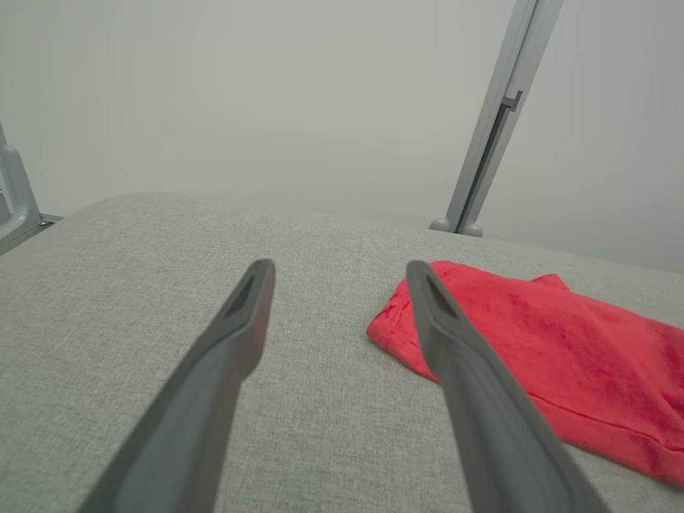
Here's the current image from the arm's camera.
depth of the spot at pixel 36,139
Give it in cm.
It's 81.1 centimetres away.
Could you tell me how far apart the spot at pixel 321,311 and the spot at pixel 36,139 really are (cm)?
I'd say 93.6 centimetres.
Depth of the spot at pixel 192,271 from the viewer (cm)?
It's 30.4 centimetres away.
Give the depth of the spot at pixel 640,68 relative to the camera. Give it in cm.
55.0 centimetres.
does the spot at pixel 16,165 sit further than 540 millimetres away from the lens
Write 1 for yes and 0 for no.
1
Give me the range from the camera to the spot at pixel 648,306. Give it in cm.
Roughly 33.4 centimetres.
